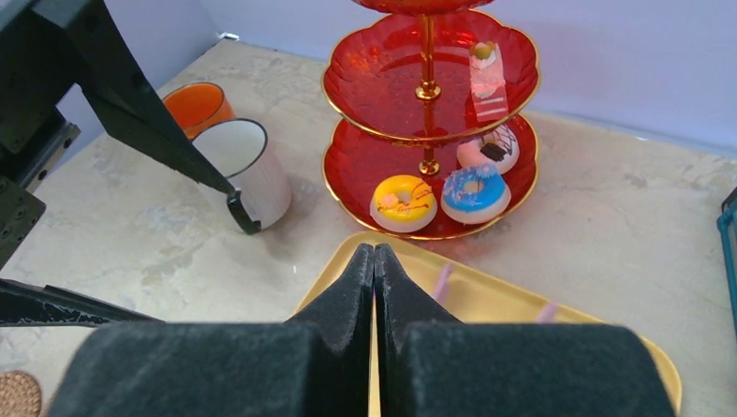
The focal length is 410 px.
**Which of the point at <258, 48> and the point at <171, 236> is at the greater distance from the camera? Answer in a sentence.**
It's the point at <258, 48>.

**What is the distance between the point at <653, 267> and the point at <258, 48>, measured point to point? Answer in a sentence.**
It comes to 65.9 cm.

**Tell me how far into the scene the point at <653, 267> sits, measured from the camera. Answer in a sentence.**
The point at <653, 267> sits about 36.6 cm away.

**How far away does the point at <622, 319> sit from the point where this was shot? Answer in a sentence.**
I'd estimate 34.4 cm.

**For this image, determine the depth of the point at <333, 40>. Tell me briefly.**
About 65.3 cm from the camera.

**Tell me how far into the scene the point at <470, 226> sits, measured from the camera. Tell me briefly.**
Close to 40.0 cm.

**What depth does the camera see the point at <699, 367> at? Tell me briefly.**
31.1 cm or so.

